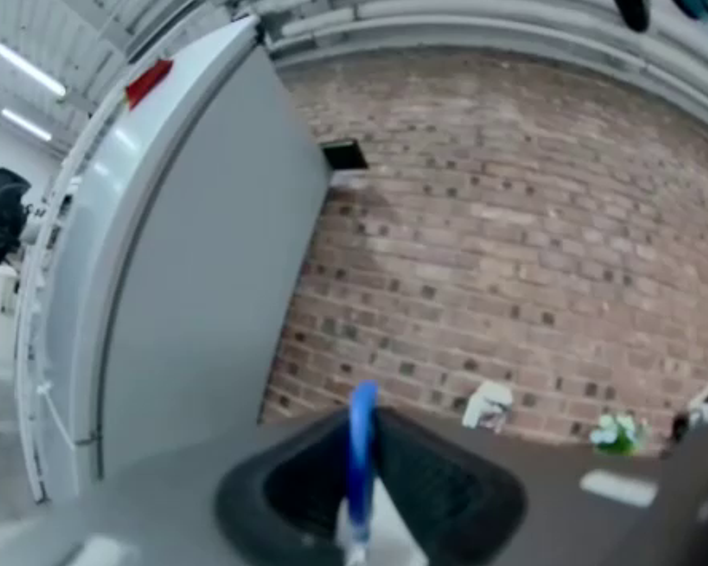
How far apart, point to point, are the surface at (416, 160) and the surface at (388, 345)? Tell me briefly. ~26 in
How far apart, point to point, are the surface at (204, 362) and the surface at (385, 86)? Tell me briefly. ~51 in
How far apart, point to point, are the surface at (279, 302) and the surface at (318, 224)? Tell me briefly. ~13 in
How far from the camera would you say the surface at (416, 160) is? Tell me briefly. Maybe 32 in.
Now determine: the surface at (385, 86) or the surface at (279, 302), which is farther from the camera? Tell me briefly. I think the surface at (385, 86).
